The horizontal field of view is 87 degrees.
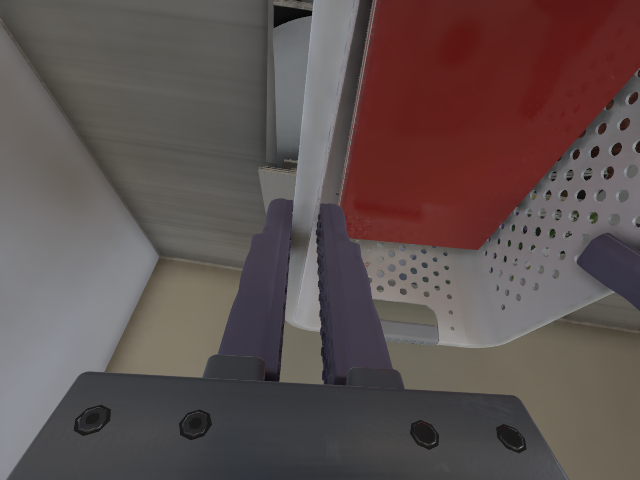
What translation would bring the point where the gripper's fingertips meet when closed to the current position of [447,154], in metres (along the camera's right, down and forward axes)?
(0.077, -0.035, 0.017)

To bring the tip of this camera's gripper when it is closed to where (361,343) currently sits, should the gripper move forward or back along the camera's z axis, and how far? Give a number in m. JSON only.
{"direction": "back", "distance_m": 0.082}

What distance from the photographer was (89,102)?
336mm

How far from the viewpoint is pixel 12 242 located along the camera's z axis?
319 mm

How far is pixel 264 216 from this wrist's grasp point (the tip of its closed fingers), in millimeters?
292

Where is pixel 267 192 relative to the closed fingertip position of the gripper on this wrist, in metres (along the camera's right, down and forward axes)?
(-0.043, -0.034, 0.156)

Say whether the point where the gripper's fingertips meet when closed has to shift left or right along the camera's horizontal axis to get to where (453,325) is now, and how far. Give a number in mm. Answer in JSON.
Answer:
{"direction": "right", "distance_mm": 108}

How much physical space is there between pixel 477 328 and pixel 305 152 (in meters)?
0.215

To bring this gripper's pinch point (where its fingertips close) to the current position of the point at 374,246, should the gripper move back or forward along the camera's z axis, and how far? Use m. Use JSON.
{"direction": "forward", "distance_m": 0.109}

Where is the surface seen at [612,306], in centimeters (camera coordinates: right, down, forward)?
(44.1, 10.0, 51.0)

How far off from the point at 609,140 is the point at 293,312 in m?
0.191

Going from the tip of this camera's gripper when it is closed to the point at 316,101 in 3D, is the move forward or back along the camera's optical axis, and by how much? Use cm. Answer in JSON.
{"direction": "back", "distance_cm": 8.0}

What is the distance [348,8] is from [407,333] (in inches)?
8.62

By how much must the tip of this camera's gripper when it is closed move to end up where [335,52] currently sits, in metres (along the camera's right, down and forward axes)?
(0.011, -0.031, -0.091)

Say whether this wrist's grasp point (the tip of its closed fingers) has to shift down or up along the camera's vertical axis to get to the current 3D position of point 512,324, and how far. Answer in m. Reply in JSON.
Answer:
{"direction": "down", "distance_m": 0.068}

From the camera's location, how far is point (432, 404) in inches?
2.41

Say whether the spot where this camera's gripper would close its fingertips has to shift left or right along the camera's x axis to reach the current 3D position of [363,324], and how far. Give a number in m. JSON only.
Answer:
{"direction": "right", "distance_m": 0.019}

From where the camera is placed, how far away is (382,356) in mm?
83

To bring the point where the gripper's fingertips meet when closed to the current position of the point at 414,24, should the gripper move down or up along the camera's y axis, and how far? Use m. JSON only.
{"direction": "up", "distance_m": 0.072}

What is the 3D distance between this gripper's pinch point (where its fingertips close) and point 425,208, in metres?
0.096
